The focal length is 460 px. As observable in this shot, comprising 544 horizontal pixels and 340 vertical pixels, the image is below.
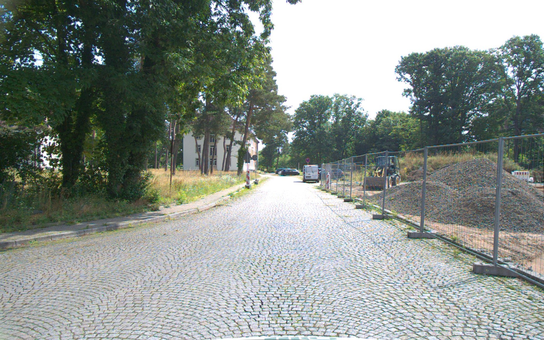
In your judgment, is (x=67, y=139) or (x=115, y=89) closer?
(x=115, y=89)

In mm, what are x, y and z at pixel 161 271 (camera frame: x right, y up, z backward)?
(-1704, -1471, -6763)

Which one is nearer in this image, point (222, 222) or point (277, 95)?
point (222, 222)

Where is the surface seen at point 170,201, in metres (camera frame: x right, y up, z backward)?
(-4.37, -1.36, -18.90)

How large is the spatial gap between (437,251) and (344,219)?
504 cm

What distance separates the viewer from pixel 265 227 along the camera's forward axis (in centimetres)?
1150

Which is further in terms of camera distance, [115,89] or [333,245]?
[115,89]

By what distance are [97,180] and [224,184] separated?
1792cm

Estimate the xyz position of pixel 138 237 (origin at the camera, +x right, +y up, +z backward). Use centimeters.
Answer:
(-315, -153, -1041)

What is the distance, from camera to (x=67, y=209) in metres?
13.8

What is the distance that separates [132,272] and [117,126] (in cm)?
1048

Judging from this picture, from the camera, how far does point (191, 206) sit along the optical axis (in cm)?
1837

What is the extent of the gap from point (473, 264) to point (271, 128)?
58.3 metres

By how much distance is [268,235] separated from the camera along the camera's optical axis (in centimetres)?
1027

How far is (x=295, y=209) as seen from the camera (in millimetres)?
16436

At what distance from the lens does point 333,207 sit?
57.7ft

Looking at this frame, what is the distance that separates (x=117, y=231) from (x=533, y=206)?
12.8m

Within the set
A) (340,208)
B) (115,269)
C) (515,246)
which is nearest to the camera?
(115,269)

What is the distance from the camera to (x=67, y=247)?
30.6ft

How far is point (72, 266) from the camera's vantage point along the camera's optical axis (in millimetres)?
7183

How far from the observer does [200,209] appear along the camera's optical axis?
17.9 meters

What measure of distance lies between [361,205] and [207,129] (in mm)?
47999

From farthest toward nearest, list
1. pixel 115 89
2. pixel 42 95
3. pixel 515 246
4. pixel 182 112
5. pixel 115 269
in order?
pixel 182 112, pixel 115 89, pixel 42 95, pixel 515 246, pixel 115 269
